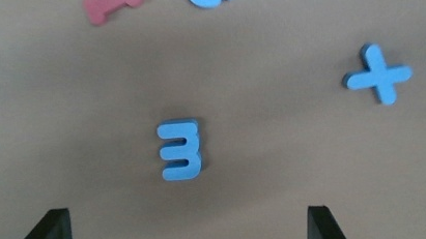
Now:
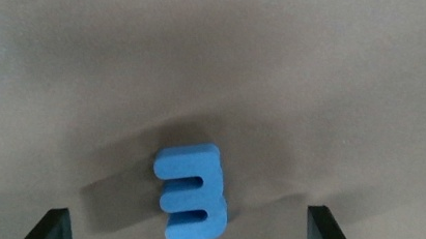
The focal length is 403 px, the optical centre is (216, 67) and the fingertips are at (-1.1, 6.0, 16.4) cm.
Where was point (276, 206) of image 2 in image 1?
[231, 159]
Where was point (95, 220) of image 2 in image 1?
[119, 165]
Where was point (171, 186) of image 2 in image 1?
[167, 143]
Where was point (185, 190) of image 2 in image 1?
[175, 146]
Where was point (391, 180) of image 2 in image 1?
[303, 144]
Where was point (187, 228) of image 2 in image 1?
[176, 170]
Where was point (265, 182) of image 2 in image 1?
[224, 143]
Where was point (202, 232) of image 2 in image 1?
[185, 173]
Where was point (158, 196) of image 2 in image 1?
[159, 149]
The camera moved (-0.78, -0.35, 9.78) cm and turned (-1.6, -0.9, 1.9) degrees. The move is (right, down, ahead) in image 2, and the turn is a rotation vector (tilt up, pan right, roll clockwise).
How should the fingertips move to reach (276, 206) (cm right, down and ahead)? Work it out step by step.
In image 1: (231, 159)
Lens distortion: small
With the camera's turn undone = (231, 159) rotated by (1.6, 0.9, -1.9) degrees = (240, 147)
Shift in y = 147 − 206 = -59 px
Pixels from centre = 147 − 67 = 80 px
Depth = (focal length × move down − pixels from centre × move ahead) / shift = (403 × (-0.35) − 80 × 9.78) / (-59) = (-141.05 − 782.4) / (-59) = -923.45 / (-59) = 15.7 cm
Right of the camera = (x − centre x) × depth / focal length = (276 − 216) × 15.7 / 403 = 2.3 cm
Down from the camera = (y − centre y) × depth / focal length = (206 − 67) × 15.7 / 403 = 5.4 cm
From the fingertips = (right, down, depth) − fingertips = (2.3, 5.4, 15.7) − (-1.1, 6.0, 16.4) = (3.4, -0.6, -0.7) cm
Would closing now pinch that exact spot? maybe
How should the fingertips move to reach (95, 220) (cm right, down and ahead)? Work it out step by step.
In image 1: (119, 165)
Lens distortion: small
With the camera's turn undone = (119, 165) rotated by (1.6, 0.9, -1.9) degrees = (129, 156)
Shift in y = 156 − 220 = -64 px
Pixels from centre = 156 − 67 = 89 px
Depth = (focal length × move down − pixels from centre × move ahead) / shift = (403 × (-0.35) − 89 × 9.78) / (-64) = (-141.05 − 870.42) / (-64) = -1011.47 / (-64) = 15.8 cm
Right of the camera = (x − centre x) × depth / focal length = (95 − 216) × 15.8 / 403 = -4.7 cm
Down from the camera = (y − centre y) × depth / focal length = (220 − 67) × 15.8 / 403 = 6.0 cm
From the fingertips = (right, down, depth) − fingertips = (-4.7, 6.0, 15.8) − (-1.1, 6.0, 16.4) = (-3.6, 0.0, -0.6) cm
Would closing now pinch that exact spot? maybe
